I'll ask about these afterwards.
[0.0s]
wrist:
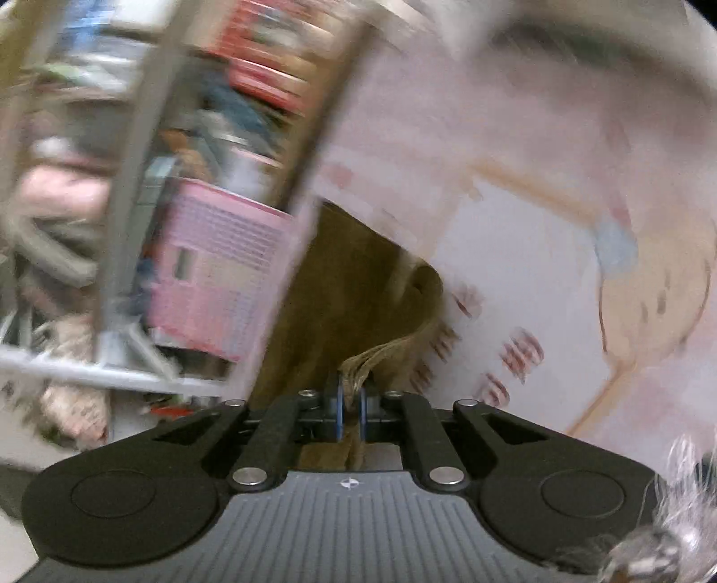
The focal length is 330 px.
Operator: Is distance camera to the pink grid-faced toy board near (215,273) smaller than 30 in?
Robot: Yes.
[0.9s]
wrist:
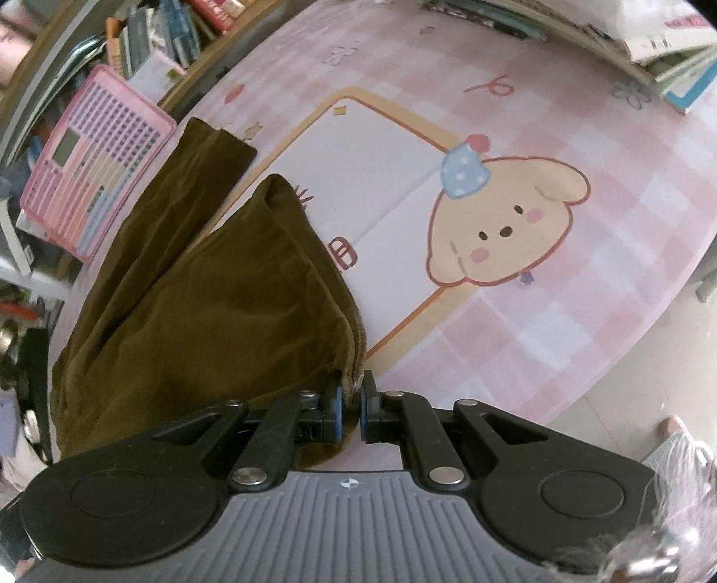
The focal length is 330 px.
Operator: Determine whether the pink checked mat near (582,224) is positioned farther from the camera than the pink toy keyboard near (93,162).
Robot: No.
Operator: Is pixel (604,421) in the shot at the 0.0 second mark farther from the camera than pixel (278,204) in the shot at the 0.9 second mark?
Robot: No.
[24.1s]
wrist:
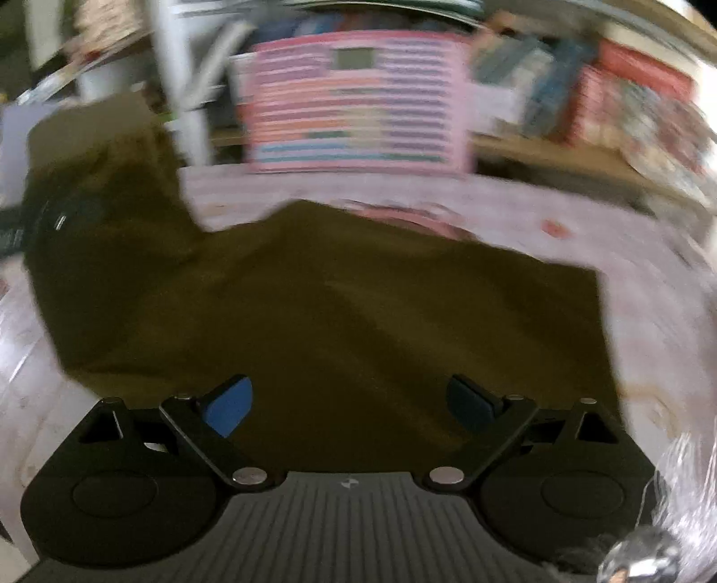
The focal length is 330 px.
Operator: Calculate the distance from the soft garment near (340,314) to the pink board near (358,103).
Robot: About 13.0 in.
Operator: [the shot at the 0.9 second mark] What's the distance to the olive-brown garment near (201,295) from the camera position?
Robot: About 9.7 in.
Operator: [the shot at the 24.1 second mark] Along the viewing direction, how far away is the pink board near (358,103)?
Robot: About 15.7 in.
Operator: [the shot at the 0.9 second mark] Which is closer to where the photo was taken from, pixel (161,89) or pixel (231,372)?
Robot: Pixel (231,372).
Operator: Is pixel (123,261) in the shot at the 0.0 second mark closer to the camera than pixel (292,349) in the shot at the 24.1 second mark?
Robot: No.
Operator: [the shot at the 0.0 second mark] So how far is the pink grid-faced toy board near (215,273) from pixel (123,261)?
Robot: About 9.5 in.
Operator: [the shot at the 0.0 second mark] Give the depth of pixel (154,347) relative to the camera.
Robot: About 24.8 in.
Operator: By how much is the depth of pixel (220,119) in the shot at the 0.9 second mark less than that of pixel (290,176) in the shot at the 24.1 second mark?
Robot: 2.8 in.
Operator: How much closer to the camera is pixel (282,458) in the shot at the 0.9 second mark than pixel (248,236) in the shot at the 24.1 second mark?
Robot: 8.1 in.
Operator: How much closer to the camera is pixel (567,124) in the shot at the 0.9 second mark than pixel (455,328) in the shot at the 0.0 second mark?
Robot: 4.4 in.
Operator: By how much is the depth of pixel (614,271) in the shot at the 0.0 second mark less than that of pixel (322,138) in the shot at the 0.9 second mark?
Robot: 3.5 in.
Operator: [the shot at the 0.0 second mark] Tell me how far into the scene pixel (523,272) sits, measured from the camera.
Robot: About 8.8 in.
